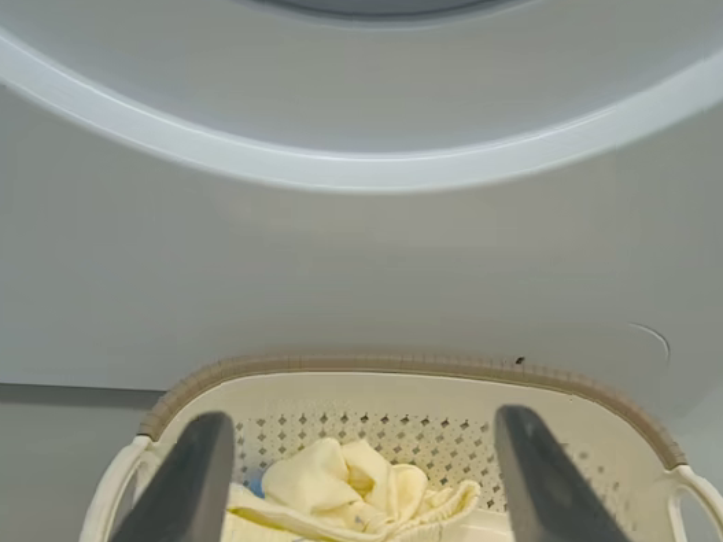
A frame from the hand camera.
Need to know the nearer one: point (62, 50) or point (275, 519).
point (62, 50)
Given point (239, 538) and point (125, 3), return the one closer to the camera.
point (125, 3)
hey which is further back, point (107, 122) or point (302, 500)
point (302, 500)
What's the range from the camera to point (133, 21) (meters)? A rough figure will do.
0.26 metres
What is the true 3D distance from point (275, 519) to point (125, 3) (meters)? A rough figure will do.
0.28 metres
